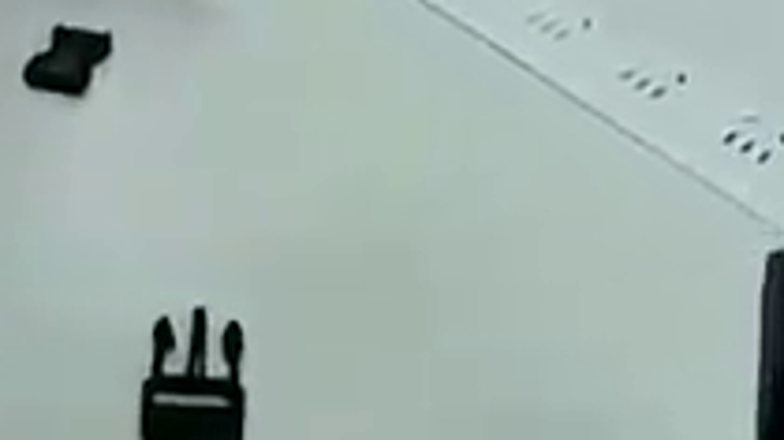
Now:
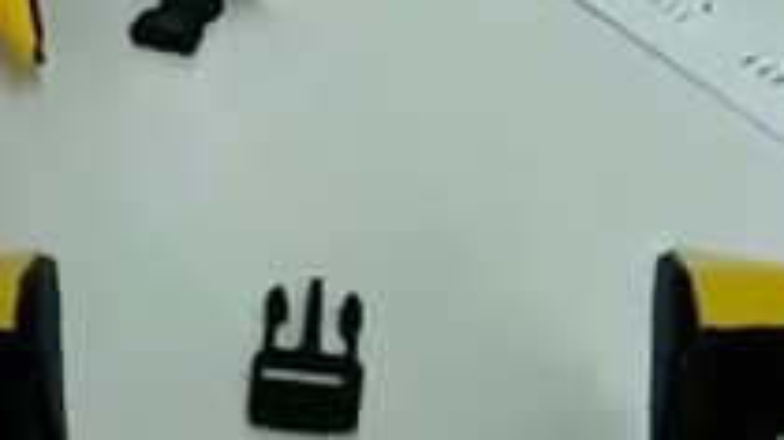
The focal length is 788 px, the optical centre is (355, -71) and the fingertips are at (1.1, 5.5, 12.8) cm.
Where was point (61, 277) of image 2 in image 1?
out of view
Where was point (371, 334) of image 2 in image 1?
[253, 359]
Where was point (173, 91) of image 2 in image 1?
[64, 131]
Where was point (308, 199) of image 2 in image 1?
[193, 231]
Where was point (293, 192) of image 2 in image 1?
[177, 223]
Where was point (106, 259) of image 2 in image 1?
[5, 291]
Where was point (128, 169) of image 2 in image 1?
[24, 208]
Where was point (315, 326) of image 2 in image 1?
[200, 352]
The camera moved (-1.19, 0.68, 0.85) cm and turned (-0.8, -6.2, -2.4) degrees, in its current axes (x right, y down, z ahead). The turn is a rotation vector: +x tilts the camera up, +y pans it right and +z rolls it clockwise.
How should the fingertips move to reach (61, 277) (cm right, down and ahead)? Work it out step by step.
In image 1: out of view, so can't triangulate
Depth ~ 14.3 cm
Right of the camera ~ -6.1 cm
Down from the camera ~ 7.2 cm
From the fingertips = (right, down, depth) - fingertips = (-6.1, 7.2, 14.3) - (1.1, 5.5, 12.8) = (-7.2, 1.7, 1.5) cm
Between the fingers? no
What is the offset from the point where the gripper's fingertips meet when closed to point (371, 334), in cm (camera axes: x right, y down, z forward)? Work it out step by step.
In image 1: (253, 359)
Lens distortion: too large to triangulate
Depth ~ 13.8 cm
Right of the camera ~ 0.3 cm
Down from the camera ~ 7.9 cm
From the fingertips = (right, down, depth) - fingertips = (0.3, 7.9, 13.8) - (1.1, 5.5, 12.8) = (-0.8, 2.4, 1.0) cm
Between the fingers? no
